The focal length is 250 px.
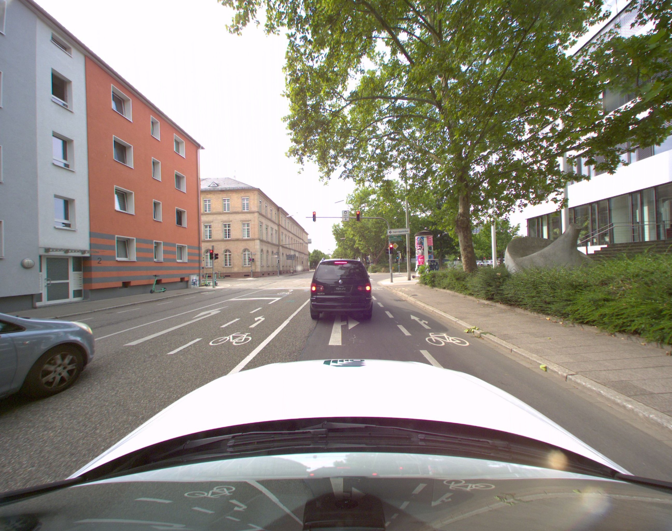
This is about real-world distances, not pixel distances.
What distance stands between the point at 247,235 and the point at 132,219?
30.2 meters

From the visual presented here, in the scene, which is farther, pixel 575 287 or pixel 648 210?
pixel 648 210

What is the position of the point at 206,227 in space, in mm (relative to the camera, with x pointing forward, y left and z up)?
(39535, 21132, 5649)

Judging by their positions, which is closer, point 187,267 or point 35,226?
point 35,226

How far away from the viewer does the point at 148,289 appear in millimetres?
16304

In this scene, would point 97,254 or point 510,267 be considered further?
point 97,254

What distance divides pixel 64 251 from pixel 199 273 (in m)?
10.9

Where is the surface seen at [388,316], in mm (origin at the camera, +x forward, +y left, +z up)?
(7437, -1423, -1545)

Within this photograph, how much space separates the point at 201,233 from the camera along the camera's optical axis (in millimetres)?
22260

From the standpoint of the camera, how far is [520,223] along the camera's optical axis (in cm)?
4393

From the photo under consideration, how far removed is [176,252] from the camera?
61.8 ft

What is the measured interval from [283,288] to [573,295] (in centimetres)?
1501

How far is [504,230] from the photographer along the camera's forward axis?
45.8m

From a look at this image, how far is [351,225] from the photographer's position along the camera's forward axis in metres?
43.2

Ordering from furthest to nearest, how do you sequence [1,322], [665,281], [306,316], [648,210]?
[648,210] → [306,316] → [665,281] → [1,322]

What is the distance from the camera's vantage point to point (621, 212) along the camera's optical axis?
1690 cm

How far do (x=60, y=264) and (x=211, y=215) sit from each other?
29.3 meters

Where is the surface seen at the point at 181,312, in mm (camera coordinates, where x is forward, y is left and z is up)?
(8865, 5624, -1692)

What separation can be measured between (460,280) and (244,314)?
8.70m

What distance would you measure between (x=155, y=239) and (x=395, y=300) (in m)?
16.1

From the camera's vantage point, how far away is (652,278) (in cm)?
411

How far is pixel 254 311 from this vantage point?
8.54m

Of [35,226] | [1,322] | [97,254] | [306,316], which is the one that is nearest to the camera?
[1,322]
